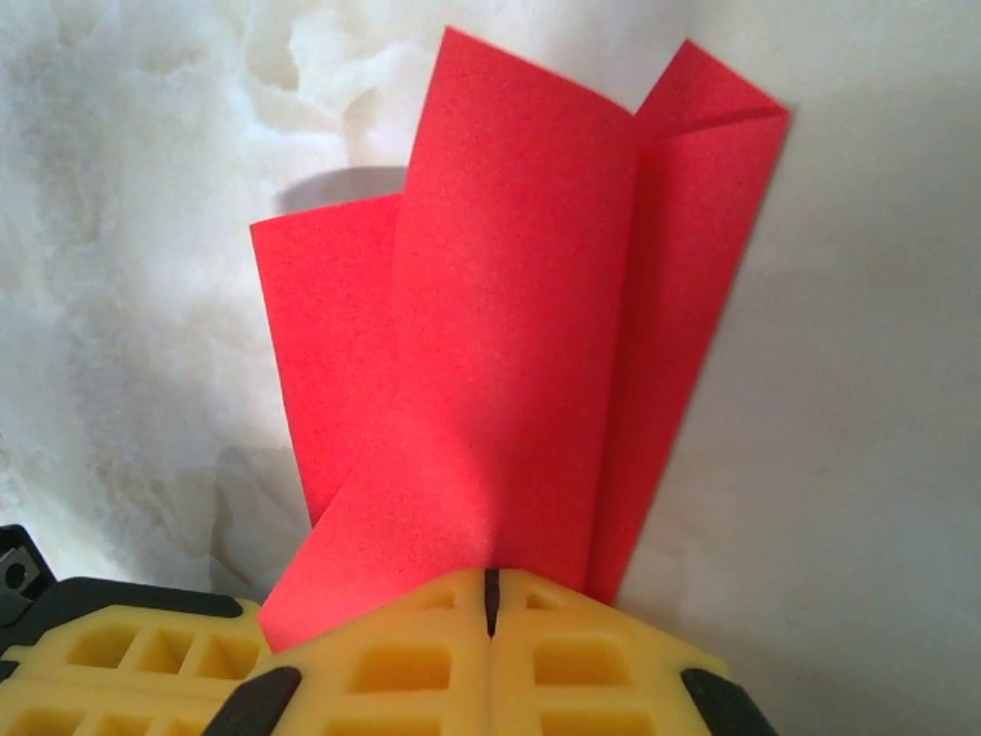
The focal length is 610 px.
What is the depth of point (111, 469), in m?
0.18
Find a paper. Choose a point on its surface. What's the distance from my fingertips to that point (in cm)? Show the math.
Where the fingertips would meet: at (494, 602), depth ≈ 9.3 cm
Paper: at (492, 330), depth ≈ 8.0 cm
Ahead = object depth - fingertip depth = 8.0 - 9.3 = -1.3 cm
Right of the fingertips ≈ 0.0 cm
Down from the fingertips ≈ -4.1 cm
Straight-line distance = √(ahead² + right² + down²) = √((-1.3)² + 0.0² + (-4.1)²) = 4.3 cm
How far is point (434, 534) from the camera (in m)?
0.10
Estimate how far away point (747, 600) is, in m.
0.07
